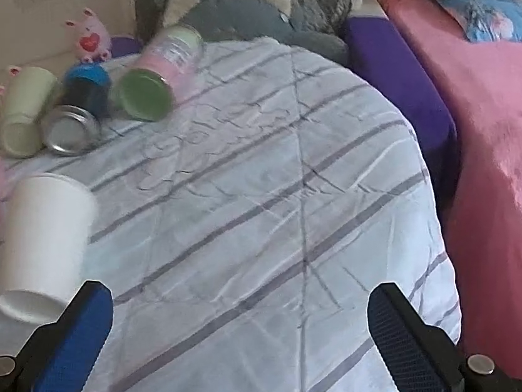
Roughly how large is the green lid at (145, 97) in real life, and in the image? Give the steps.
Physical size ~ 6.4 cm
Edge pixels: (124, 74), (164, 117)
Size in pixels = sqrt((164 - 124)**2 + (117 - 74)**2) = 59 px
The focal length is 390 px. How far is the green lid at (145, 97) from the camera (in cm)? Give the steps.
Depth = focal length * physical size / size in pixels = 390 * 6.4 / 59 = 42.3 cm
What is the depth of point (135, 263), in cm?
26.6
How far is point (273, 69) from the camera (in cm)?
45.9
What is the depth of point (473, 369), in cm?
6.8
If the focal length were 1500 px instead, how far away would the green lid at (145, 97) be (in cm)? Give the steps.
Depth = focal length * physical size / size in pixels = 1500 * 6.4 / 59 = 162.7 cm
